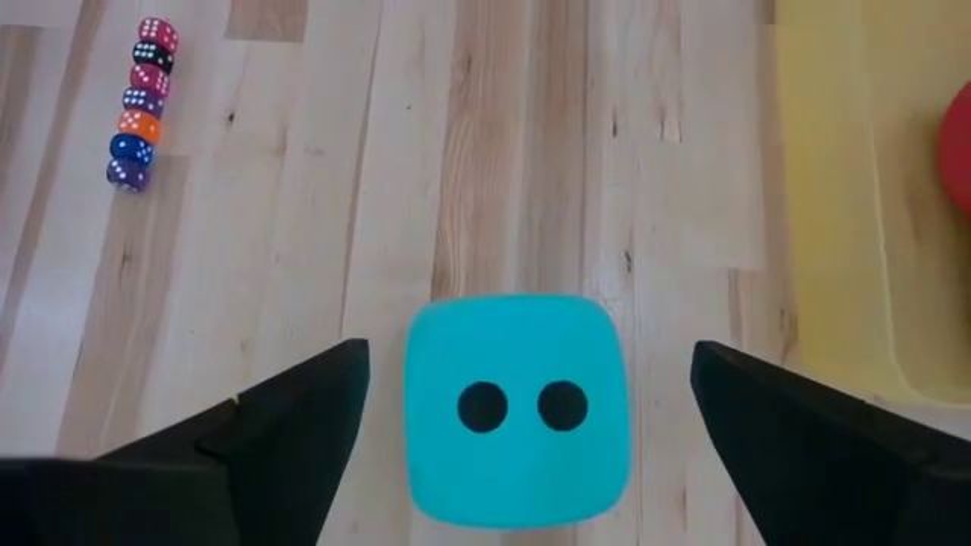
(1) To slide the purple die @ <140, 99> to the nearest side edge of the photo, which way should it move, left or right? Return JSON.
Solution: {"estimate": "left"}
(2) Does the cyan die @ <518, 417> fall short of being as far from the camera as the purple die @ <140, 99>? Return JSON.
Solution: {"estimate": "yes"}
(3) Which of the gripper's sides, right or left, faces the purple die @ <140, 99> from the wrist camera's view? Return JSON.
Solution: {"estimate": "left"}
